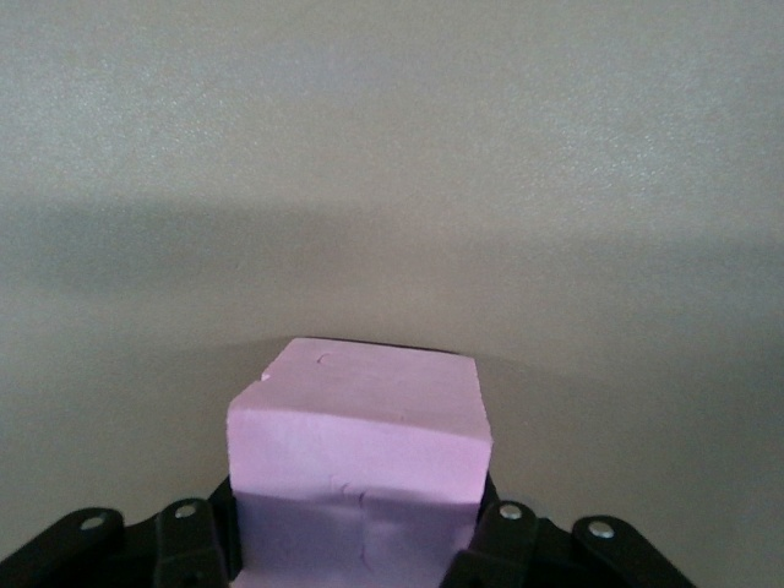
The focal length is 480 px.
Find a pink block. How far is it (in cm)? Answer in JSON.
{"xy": [360, 441], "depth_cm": 11.2}
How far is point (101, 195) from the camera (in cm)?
16.1
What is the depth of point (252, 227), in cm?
16.2
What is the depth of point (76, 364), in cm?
17.5
